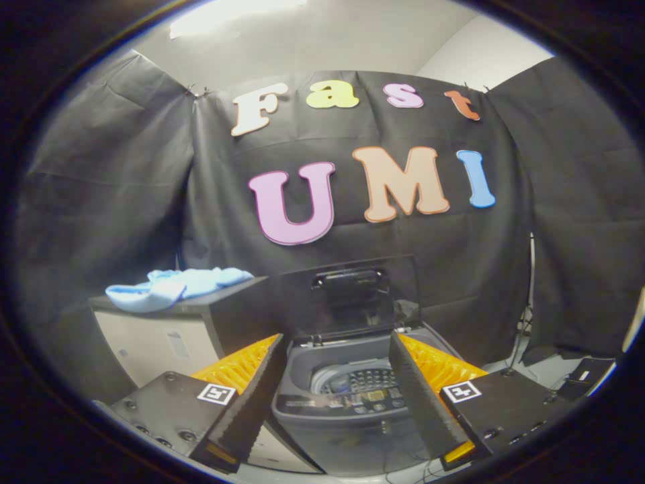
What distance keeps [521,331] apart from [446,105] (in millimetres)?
1408

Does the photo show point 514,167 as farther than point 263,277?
Yes

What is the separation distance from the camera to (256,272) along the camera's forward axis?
751 millimetres

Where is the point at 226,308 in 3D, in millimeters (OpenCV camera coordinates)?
(-151, 115, 306)

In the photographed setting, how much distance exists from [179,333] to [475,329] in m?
1.007

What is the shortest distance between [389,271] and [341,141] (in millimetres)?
575

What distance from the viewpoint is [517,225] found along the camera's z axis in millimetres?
708

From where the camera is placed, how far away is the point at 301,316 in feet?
1.783

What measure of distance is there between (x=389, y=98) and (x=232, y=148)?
2.388 ft

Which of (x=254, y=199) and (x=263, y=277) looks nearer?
(x=263, y=277)

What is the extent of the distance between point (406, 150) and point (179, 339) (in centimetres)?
92.4

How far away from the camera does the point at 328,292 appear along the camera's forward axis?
0.538 meters

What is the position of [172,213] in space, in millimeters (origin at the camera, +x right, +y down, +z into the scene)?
(-605, -137, 728)

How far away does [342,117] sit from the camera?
763 mm

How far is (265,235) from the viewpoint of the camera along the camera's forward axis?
75.4 cm

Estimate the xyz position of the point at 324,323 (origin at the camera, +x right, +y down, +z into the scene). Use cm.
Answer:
(0.3, 24.2, 54.1)

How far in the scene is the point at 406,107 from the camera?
29.76 inches

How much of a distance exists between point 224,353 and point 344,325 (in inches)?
13.80

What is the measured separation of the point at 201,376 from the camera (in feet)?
0.258

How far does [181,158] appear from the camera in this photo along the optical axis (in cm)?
75.9

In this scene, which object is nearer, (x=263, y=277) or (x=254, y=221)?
(x=263, y=277)
